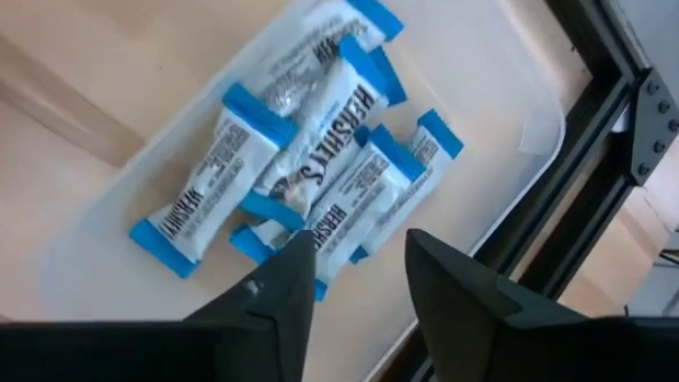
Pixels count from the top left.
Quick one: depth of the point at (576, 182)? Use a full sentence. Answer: Relative to the camera, the point at (576, 182) sits at a depth of 10.5 inches.
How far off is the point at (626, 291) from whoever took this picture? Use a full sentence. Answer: The point at (626, 291) appears at a camera distance of 12.2 inches.
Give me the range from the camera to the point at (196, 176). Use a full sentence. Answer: The distance between the lens and the point at (196, 176) is 5.9 inches.
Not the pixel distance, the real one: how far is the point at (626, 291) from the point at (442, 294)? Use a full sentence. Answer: A string stretched from the point at (626, 291) to the point at (442, 294) would measure 12.8 inches.
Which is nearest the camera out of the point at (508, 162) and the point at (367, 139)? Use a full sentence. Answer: Between the point at (508, 162) and the point at (367, 139), the one more in the foreground is the point at (367, 139).
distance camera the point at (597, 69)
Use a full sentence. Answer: The point at (597, 69) is at a depth of 9.7 inches.
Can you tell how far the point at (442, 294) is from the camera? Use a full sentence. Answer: From the lens, the point at (442, 294) is about 3.3 inches away.
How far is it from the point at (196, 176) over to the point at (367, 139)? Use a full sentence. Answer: The distance of the point at (196, 176) from the point at (367, 139) is about 3.2 inches.
